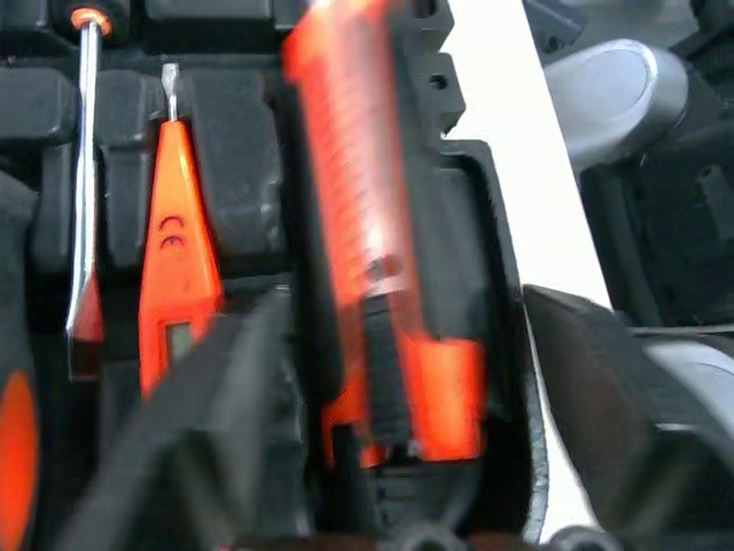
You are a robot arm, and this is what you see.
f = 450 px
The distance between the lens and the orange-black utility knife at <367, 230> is 9.9 cm.
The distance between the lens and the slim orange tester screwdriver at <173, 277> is 9.3 cm.
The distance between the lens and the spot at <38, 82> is 10.2 cm.
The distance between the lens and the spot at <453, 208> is 11.1 cm.
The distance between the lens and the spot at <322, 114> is 10.9 cm.
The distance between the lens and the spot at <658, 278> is 32.7 cm.
